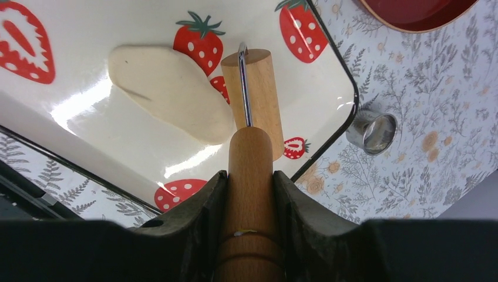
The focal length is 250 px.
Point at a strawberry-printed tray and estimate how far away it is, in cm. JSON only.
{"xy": [64, 108], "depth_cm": 21.3}
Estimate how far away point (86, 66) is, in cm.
20.7
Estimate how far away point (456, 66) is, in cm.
39.7
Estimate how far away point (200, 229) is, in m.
0.067
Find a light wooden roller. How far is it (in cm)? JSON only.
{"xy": [249, 261], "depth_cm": 9.2}
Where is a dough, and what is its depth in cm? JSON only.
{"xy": [160, 76], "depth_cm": 23.0}
